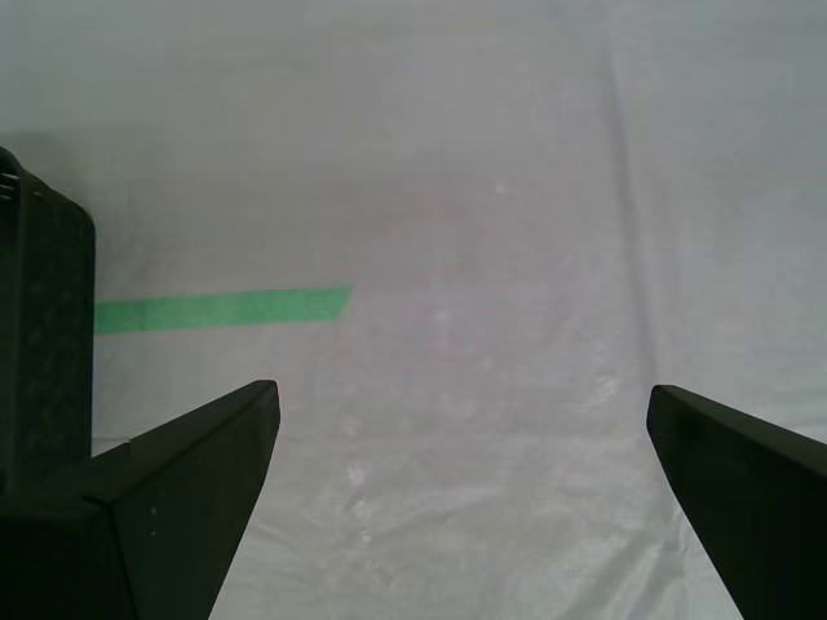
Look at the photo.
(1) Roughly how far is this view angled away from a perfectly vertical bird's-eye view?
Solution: 10 degrees
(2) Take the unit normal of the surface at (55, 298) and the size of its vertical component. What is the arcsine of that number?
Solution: 4 degrees
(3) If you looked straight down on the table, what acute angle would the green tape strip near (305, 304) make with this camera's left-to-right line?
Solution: 3 degrees
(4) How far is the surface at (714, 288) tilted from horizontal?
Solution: 0 degrees
